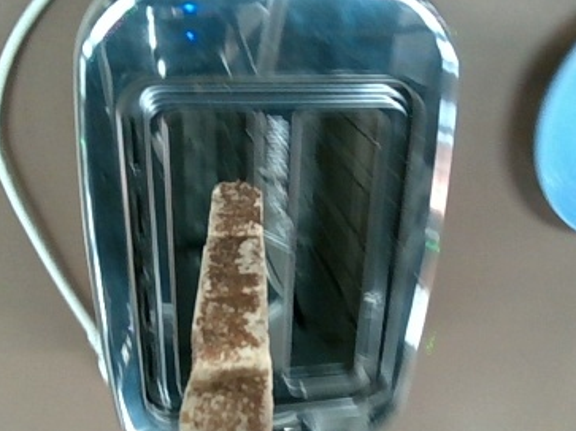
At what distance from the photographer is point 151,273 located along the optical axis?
25.9 cm

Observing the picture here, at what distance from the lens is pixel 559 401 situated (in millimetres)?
598

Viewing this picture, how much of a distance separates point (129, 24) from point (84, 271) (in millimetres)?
275

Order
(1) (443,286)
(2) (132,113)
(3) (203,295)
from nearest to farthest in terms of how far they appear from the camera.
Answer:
(3) (203,295)
(2) (132,113)
(1) (443,286)

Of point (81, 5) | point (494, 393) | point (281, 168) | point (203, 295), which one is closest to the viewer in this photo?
point (203, 295)

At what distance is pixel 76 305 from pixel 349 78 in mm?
307

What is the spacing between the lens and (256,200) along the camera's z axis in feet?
0.67

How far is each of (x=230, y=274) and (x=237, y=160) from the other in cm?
9.8

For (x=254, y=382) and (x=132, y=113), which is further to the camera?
(x=132, y=113)

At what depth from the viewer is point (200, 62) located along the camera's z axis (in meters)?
0.23

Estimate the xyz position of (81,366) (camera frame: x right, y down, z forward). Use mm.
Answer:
(-166, 122, 486)

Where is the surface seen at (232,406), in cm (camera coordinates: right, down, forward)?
(-1.2, 4.2, 13.2)

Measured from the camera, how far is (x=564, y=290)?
1.773 feet

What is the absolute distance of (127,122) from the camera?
0.23 metres

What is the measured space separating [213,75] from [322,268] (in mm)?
116

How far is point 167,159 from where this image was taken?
0.24 meters

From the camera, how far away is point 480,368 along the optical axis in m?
0.56

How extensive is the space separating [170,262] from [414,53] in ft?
0.43

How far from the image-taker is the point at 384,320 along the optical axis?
0.975 ft

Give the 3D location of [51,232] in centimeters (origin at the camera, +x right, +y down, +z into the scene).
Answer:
(-16.9, 1.2, 43.5)

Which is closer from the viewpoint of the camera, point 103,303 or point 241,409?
point 241,409

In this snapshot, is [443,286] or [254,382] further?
[443,286]

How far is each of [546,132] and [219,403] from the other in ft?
1.28
